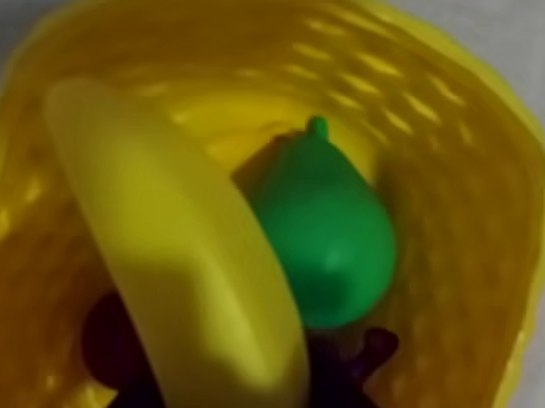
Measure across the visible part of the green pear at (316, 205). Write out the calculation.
True span ≈ 7.5 cm
Edges: (286, 138), (365, 312)
Apparent span = √((365 - 286)² + (312 - 138)²) = 191 px
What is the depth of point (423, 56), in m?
0.166
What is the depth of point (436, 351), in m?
0.178
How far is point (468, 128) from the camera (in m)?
0.172
